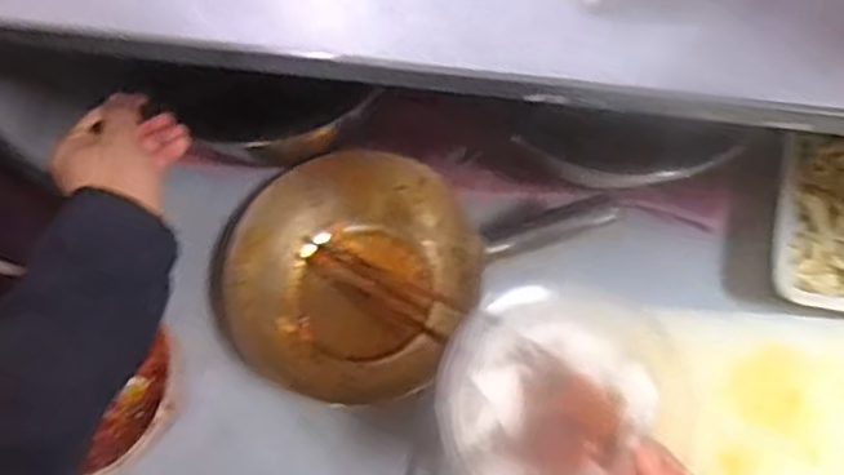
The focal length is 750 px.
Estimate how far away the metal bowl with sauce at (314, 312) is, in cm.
69.5
